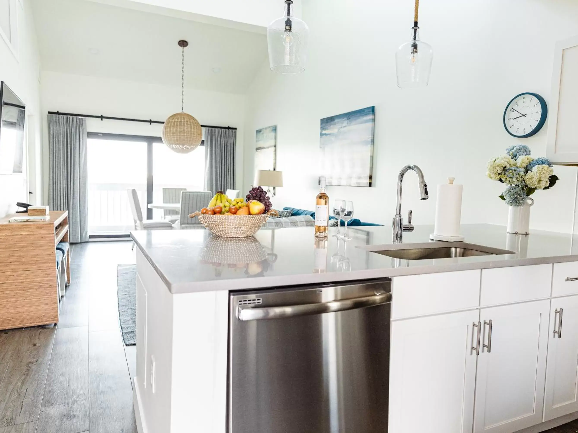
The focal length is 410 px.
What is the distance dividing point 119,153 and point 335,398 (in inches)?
290

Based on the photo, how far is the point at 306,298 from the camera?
1.22m

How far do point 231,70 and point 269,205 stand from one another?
6.08 metres

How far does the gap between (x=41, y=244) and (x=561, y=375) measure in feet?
11.3

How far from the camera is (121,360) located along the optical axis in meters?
2.65

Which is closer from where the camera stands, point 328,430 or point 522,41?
point 328,430

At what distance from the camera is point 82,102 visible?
719 cm

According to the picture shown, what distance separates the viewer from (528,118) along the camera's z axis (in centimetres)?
271

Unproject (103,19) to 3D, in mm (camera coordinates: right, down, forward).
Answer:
(-2663, -2835, 5954)

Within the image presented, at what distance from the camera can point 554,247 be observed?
194cm

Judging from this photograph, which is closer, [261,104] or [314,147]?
[314,147]

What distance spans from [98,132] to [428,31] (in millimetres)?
5921

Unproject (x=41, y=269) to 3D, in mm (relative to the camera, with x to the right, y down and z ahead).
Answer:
(-1895, 405, 3181)

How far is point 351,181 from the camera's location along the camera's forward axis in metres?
4.72

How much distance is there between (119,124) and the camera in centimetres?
746

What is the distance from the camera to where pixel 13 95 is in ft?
12.2

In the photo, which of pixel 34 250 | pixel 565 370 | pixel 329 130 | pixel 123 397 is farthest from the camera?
pixel 329 130

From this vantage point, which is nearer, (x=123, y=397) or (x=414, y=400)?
(x=414, y=400)

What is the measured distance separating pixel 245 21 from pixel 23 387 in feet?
13.2

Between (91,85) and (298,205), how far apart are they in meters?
4.30

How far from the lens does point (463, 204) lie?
3.30m

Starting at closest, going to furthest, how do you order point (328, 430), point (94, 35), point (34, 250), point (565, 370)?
point (328, 430), point (565, 370), point (34, 250), point (94, 35)

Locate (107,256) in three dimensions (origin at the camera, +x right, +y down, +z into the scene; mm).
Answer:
(-2638, 583, 6044)
